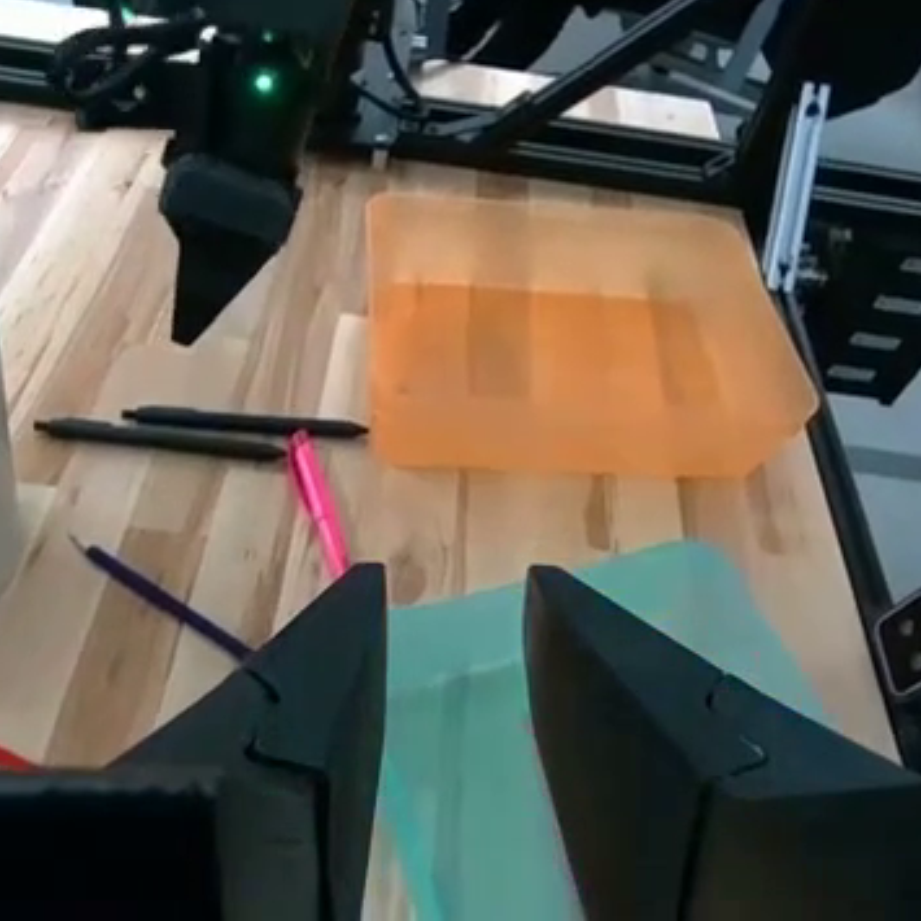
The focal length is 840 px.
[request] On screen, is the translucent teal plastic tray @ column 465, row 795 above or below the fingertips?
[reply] The translucent teal plastic tray @ column 465, row 795 appears below the fingertips in the picture.
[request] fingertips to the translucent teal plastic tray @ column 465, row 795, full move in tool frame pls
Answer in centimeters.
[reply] Go 2.2 cm right, 21.6 cm down and 20.9 cm forward.
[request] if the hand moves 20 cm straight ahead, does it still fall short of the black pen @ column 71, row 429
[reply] Yes.
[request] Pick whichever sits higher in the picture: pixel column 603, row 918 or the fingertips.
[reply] The fingertips are higher in the picture.
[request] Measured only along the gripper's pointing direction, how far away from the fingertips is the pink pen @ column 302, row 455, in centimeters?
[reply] About 36.0 cm, forward only.
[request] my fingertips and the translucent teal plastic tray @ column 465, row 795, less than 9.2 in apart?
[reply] No.
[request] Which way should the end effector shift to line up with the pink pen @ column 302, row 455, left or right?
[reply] Confirmed: left.
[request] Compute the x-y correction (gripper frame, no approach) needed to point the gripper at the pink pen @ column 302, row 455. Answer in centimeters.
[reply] The in-plane displacement from the gripper axis to the pink pen @ column 302, row 455 amounts to 6.3 cm left and 10.7 cm down.
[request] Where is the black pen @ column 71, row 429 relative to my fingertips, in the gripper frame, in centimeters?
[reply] In the tool frame, the offset from the fingertips to the black pen @ column 71, row 429 is 19.7 cm left, 9.3 cm down and 36.4 cm forward.
